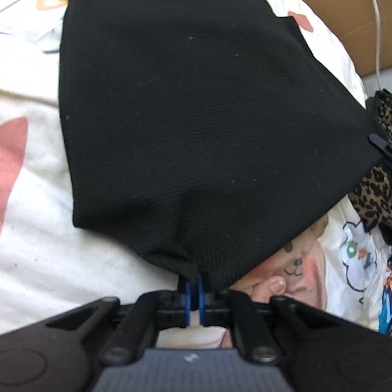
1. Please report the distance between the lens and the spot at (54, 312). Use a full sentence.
From the viewpoint of this photo, the spot at (54, 312) is 12.7 centimeters away.
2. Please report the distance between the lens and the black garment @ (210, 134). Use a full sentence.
From the viewpoint of this photo, the black garment @ (210, 134) is 17.7 centimeters away.
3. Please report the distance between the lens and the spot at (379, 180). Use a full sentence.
From the viewpoint of this photo, the spot at (379, 180) is 34.4 centimeters away.
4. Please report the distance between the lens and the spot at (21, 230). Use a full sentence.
From the viewpoint of this photo, the spot at (21, 230) is 12.5 centimeters away.
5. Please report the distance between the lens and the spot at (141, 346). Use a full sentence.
From the viewpoint of this photo, the spot at (141, 346) is 6.0 centimeters away.
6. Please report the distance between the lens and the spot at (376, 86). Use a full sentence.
From the viewpoint of this photo, the spot at (376, 86) is 45.1 centimeters away.
